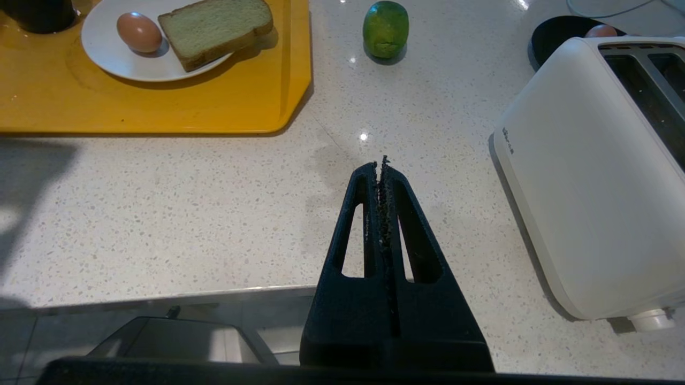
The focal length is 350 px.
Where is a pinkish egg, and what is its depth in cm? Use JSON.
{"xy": [139, 32], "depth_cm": 40.9}
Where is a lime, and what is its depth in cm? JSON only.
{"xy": [385, 29], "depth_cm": 44.1}
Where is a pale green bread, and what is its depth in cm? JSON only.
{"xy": [217, 29], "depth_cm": 43.0}
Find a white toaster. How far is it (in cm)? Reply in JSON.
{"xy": [594, 176], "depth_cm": 27.5}
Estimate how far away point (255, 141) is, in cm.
39.7
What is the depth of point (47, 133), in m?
0.373
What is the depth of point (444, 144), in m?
0.424
